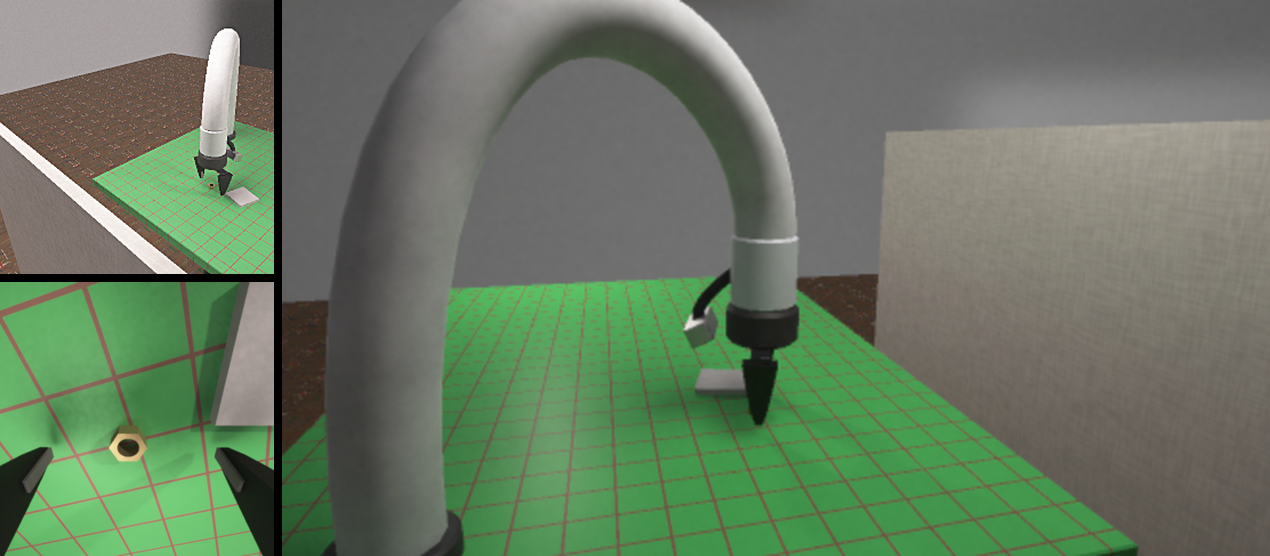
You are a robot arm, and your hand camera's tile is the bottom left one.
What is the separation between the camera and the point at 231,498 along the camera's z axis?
13.3 cm

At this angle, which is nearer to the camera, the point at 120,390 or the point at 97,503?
the point at 120,390

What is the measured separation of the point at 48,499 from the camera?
0.129 metres

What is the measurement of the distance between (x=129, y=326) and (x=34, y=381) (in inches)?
2.24

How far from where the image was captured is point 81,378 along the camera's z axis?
89 mm

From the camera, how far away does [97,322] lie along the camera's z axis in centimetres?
7.8

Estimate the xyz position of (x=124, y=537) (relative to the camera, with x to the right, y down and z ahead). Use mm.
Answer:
(-11, 108, 152)

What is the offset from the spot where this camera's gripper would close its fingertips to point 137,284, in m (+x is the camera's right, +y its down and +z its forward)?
(0.001, -0.078, -0.028)

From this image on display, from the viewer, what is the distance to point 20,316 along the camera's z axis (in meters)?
0.076

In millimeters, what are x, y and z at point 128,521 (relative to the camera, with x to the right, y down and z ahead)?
(-8, 88, 143)

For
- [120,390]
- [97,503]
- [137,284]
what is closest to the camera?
[137,284]

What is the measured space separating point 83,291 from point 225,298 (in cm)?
6.3

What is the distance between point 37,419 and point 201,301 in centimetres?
10.6

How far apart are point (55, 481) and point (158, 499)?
0.079 m

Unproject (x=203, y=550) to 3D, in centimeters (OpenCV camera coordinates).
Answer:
(6.5, 12.9, 16.4)

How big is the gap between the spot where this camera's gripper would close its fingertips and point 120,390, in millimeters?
37

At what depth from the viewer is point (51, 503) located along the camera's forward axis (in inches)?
5.13

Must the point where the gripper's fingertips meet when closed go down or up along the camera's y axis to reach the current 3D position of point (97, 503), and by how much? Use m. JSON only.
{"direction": "down", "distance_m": 0.047}

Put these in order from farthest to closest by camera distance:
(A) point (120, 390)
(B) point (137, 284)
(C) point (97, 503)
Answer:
(C) point (97, 503)
(A) point (120, 390)
(B) point (137, 284)

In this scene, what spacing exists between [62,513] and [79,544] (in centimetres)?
4.5

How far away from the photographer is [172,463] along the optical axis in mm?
116

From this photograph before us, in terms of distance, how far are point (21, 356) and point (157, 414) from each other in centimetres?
7.7

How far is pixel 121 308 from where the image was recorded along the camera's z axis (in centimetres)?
7.6

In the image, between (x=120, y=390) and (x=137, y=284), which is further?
(x=120, y=390)

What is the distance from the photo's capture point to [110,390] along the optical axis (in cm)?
9.2
